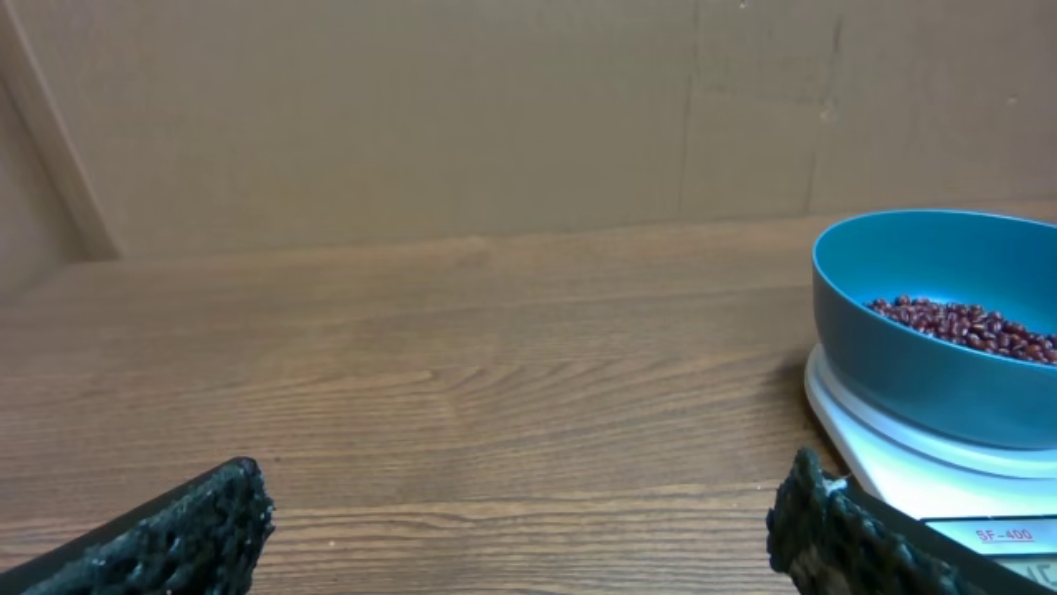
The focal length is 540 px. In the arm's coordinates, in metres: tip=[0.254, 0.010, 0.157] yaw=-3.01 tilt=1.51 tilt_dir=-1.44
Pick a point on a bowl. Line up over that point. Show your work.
Bowl: at (963, 257)
Where the gripper would land: below the picture
Gap right in the picture ~ 0.277 m
Gap up in the picture ~ 0.245 m
Picture right, in the arm's axes = (cos(yaw), sin(yaw)) = (cos(-3.01), sin(-3.01)) = (-0.991, -0.131)
Picture up, in the arm's axes = (-sin(yaw), cos(yaw)) = (0.131, -0.991)
Move = gap right * picture right + gap up * picture up = 0.277 * (-0.991, -0.131) + 0.245 * (0.131, -0.991) = (-0.242, -0.279) m
New position = tip + move = (0.254, 0.010) + (-0.242, -0.279) = (0.012, -0.269) m
Distance to move = sqrt((-0.242)**2 + (-0.279)**2) = 0.369 m
Lined up already (within 0.02 m)? 0.369 >= 0.02, so no
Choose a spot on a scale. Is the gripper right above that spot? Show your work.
Scale: at (978, 490)
Where the gripper would land: below the picture
Gap right in the picture ~ 0.213 m
Gap up in the picture ~ 0.113 m
Picture right, in the arm's axes = (cos(yaw), sin(yaw)) = (cos(-3.01), sin(-3.01)) = (-0.991, -0.131)
Picture up, in the arm's axes = (-sin(yaw), cos(yaw)) = (0.131, -0.991)
Move = gap right * picture right + gap up * picture up = 0.213 * (-0.991, -0.131) + 0.113 * (0.131, -0.991) = (-0.196, -0.140) m
New position = tip + move = (0.254, 0.010) + (-0.196, -0.140) = (0.058, -0.130) m
Distance to move = sqrt((-0.196)**2 + (-0.140)**2) = 0.241 m
Lined up (within 0.02 m)? 0.241 >= 0.02, so no
